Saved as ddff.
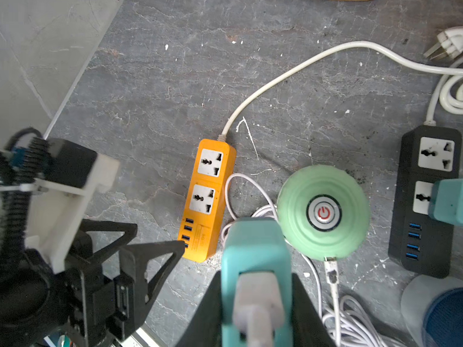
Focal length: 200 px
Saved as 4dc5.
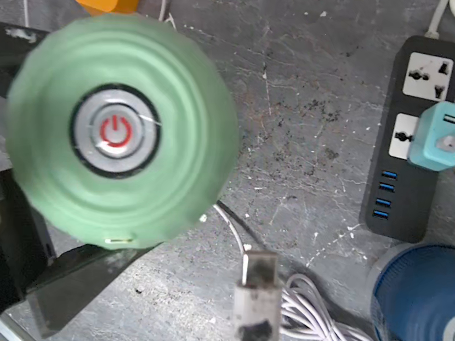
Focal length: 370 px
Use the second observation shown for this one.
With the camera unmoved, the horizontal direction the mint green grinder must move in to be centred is right.
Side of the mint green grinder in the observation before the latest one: right.
